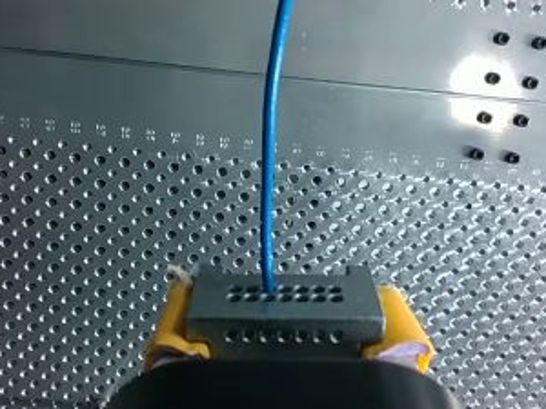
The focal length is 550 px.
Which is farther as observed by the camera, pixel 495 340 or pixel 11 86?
pixel 495 340

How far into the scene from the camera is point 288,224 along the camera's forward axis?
1.554 ft

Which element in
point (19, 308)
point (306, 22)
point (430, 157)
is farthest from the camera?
point (19, 308)

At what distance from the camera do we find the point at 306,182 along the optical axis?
1.509ft

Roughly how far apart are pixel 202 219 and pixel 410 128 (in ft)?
0.62

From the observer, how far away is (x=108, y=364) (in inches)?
19.98

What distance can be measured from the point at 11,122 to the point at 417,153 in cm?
33.0

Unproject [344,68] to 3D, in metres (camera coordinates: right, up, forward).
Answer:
(0.057, 0.107, 0.434)

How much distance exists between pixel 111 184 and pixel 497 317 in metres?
0.36

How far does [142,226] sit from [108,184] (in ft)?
0.15

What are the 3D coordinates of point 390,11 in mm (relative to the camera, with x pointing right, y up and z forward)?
(90, 147, 422)

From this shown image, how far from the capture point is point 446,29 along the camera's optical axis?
0.43 meters

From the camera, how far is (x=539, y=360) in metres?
0.51

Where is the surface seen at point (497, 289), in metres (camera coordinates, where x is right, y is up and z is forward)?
(0.202, -0.077, 0.489)

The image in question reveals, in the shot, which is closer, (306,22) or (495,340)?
(306,22)

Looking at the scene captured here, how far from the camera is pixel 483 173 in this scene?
1.504ft

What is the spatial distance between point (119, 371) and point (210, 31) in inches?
12.46

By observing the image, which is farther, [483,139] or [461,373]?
[461,373]

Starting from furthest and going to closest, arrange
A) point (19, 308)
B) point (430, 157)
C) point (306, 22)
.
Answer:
point (19, 308) > point (430, 157) > point (306, 22)

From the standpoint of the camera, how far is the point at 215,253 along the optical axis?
477 millimetres

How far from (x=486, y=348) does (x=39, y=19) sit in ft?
1.55

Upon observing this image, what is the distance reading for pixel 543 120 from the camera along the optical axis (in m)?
0.45

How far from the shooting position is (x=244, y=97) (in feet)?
1.44
